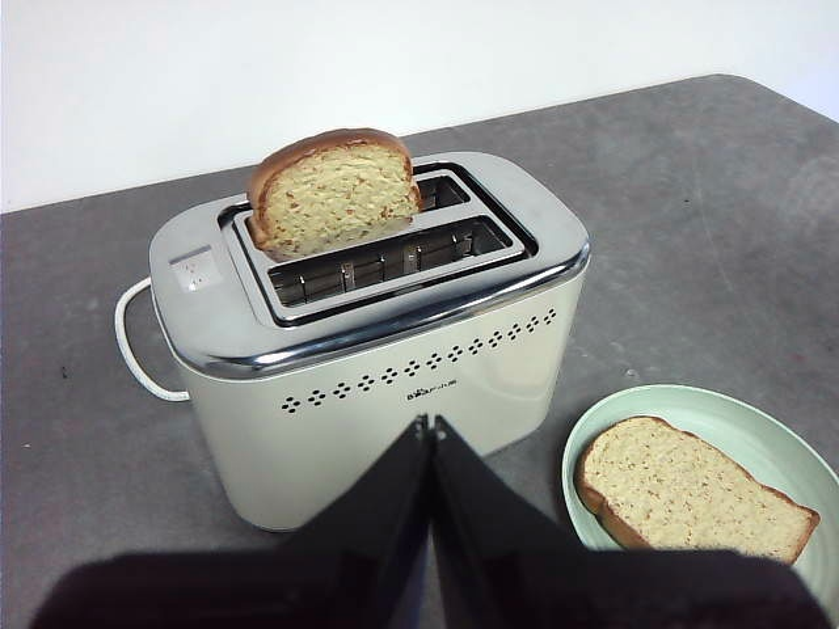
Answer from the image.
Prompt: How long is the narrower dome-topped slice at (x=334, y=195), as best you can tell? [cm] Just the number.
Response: 9.9

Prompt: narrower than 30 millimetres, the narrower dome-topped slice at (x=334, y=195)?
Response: No.

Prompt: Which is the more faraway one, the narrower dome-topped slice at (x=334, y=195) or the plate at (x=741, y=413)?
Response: plate

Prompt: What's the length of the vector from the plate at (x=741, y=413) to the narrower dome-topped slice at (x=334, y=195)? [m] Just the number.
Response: 0.349

